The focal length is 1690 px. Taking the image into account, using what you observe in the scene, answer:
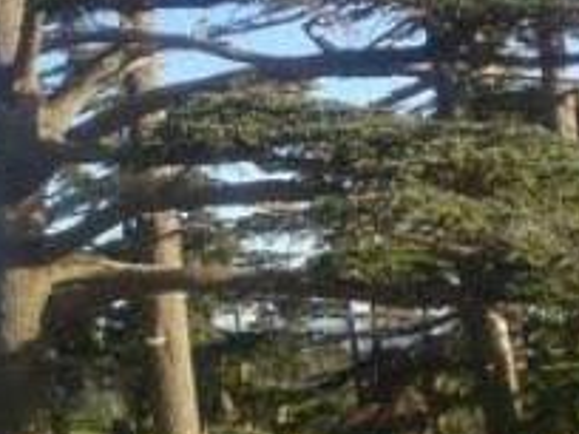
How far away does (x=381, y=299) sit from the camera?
11654 millimetres

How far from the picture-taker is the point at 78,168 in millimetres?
13880

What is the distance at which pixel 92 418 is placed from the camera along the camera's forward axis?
42957 mm

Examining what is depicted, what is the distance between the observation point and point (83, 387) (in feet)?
95.3

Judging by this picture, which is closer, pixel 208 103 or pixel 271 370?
pixel 208 103

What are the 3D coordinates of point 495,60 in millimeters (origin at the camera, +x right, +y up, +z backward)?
(1390, 1054, -11350)

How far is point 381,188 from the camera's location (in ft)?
34.0

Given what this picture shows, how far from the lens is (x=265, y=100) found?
10835 mm

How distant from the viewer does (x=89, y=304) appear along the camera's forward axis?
12.5 metres

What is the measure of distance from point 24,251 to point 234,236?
1692 millimetres

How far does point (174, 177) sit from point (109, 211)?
502 mm

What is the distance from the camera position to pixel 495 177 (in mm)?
10608

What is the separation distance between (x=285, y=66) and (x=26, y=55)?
6.53ft

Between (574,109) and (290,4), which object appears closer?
(290,4)

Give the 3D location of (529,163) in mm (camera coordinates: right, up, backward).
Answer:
(1504, 335, -10546)

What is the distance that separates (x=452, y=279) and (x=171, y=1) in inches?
114

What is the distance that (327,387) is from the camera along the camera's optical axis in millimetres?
18001

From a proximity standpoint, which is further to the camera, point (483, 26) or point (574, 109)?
point (574, 109)

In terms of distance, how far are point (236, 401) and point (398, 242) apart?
1668 cm

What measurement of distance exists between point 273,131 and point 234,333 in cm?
743

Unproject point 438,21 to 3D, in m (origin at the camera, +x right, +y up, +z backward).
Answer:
(0.99, 1.30, -11.18)
